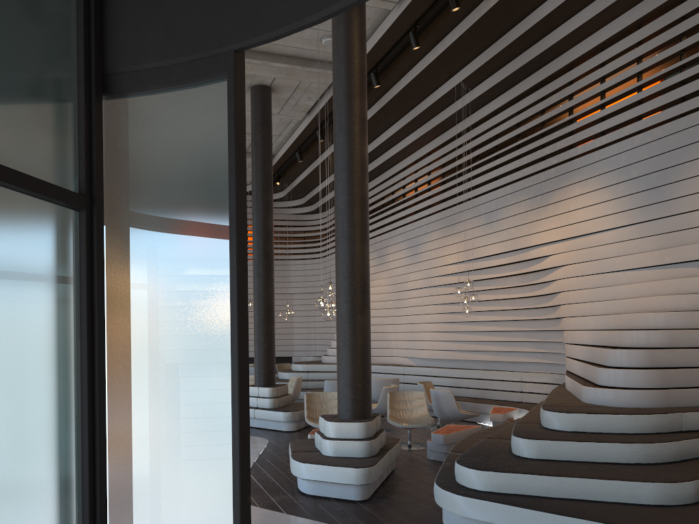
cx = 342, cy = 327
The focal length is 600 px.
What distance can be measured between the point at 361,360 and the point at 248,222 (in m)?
13.3

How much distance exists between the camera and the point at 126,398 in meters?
1.87

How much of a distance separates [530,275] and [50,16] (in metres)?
8.53

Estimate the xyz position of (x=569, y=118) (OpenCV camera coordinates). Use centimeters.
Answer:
(310, -285, 822)

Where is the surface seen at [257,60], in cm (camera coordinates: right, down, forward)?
(-136, -426, 962)

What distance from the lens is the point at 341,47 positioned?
6.42m

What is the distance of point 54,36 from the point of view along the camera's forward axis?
1.68 metres

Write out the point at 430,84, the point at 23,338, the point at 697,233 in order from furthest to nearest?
the point at 430,84 → the point at 697,233 → the point at 23,338

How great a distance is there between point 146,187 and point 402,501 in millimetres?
4646

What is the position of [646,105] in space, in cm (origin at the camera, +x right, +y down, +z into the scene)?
(352, -257, 698)

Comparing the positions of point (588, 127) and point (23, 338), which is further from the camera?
point (588, 127)

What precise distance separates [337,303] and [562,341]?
13.4 feet

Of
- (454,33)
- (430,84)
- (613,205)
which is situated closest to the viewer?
(613,205)

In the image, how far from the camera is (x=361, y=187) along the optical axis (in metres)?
6.42

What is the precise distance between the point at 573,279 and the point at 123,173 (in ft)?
24.1

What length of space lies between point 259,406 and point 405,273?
464cm

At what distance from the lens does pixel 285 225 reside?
19022mm

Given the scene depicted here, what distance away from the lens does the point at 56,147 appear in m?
1.68

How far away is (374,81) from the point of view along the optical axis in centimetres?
1000

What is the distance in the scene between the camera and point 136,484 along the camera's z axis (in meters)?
1.86

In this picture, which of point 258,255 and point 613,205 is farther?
point 258,255

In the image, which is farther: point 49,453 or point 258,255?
point 258,255

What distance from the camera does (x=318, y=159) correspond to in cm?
1477
